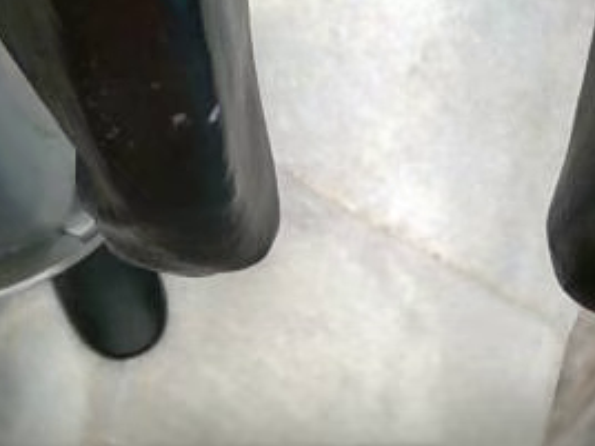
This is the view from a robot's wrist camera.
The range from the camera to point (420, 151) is 66.7 cm.
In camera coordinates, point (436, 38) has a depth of 67.9 cm.
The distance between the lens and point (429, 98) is 67.3 cm.
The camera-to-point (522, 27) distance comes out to 69.0 cm.
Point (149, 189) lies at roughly 7.4 cm from the camera.
